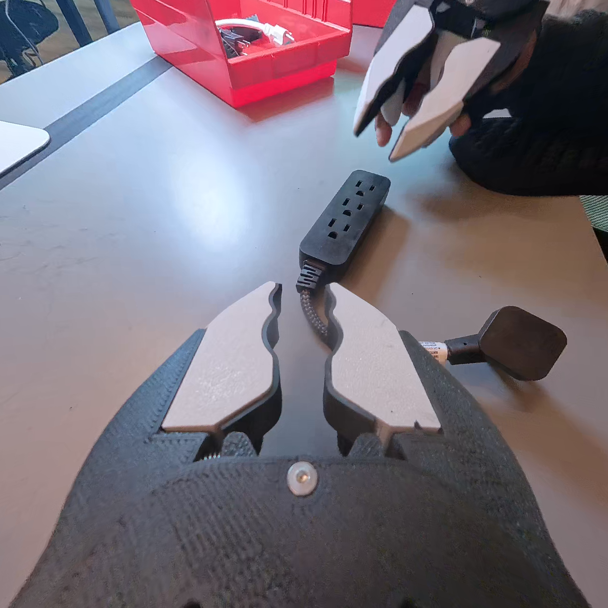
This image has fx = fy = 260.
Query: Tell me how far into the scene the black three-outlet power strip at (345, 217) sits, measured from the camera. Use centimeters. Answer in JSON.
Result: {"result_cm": 21}
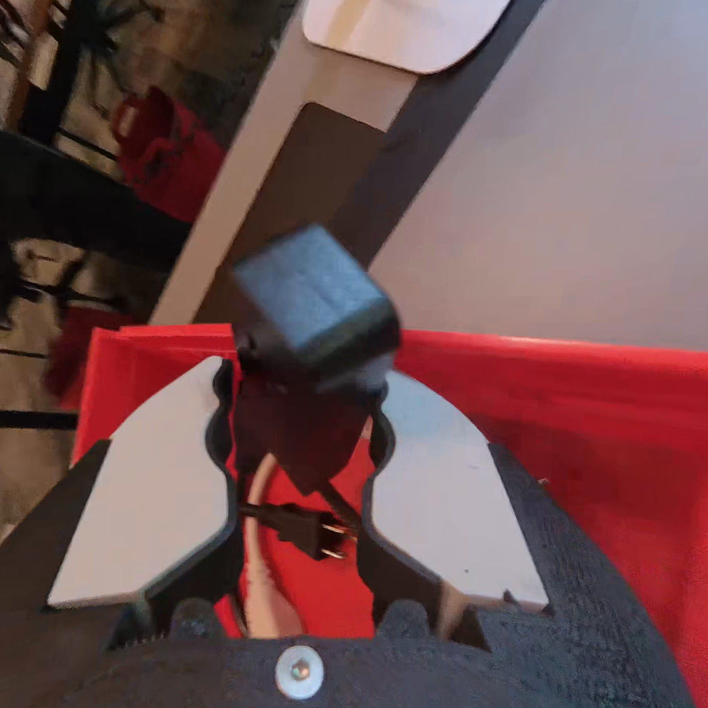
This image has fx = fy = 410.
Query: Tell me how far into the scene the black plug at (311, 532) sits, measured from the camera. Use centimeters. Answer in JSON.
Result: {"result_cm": 21}
